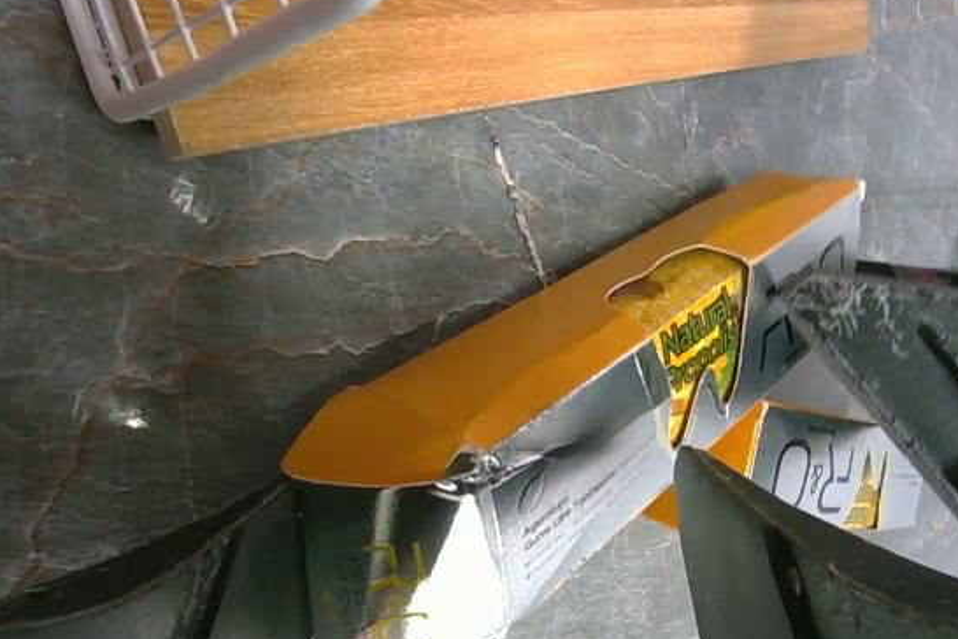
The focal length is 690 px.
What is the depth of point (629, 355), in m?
0.149
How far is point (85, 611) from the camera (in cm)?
6.8
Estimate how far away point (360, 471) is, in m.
0.120
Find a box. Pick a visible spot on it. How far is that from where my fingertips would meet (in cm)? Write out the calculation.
Where the fingertips would meet: at (503, 470), depth: about 14.9 cm
Box: at (460, 478), depth: about 11.8 cm
Forward = object depth - fingertip depth = 11.8 - 14.9 = -3.1 cm
Right of the fingertips: about -0.7 cm
Down from the fingertips: about -0.3 cm
Distance = sqrt(forward^2 + right^2 + down^2) = sqrt((-3.1)^2 + (-0.7)^2 + (-0.3)^2) = 3.2 cm
